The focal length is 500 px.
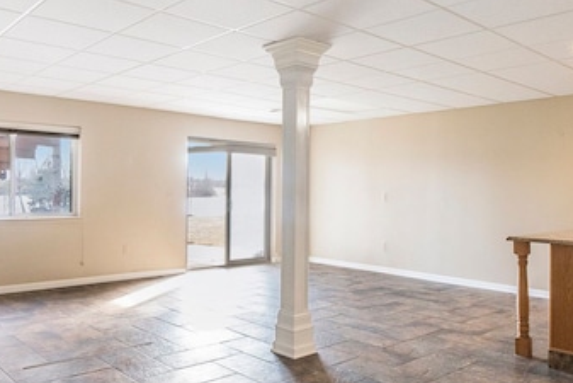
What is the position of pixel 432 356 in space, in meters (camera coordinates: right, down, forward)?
(1.17, 1.33, 4.15)

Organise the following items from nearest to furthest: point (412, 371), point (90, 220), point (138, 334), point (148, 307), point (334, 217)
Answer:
point (412, 371) < point (138, 334) < point (148, 307) < point (90, 220) < point (334, 217)

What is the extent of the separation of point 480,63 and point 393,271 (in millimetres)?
4141

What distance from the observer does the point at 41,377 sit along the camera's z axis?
3.44m

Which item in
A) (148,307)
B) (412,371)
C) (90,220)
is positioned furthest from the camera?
(90,220)

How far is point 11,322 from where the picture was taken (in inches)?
188

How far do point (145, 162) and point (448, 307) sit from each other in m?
4.61

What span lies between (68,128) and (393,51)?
14.8ft

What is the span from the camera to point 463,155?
7389mm

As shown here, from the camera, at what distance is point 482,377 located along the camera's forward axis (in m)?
3.73

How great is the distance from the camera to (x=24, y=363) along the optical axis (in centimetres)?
369

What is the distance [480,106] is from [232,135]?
3867mm

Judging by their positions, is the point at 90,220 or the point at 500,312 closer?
the point at 500,312

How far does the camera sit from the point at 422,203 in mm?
7853

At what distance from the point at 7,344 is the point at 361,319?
11.0 feet

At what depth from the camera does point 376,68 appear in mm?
5006

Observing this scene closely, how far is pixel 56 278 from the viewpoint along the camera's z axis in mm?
6564

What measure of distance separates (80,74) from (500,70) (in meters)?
4.26

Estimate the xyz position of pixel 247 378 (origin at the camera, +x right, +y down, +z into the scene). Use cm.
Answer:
(-29, 133, 355)

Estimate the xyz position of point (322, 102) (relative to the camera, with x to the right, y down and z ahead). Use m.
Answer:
(0.47, -1.20, 6.97)

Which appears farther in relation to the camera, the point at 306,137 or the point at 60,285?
the point at 60,285

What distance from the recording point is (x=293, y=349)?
13.2ft

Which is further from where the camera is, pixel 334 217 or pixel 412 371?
pixel 334 217
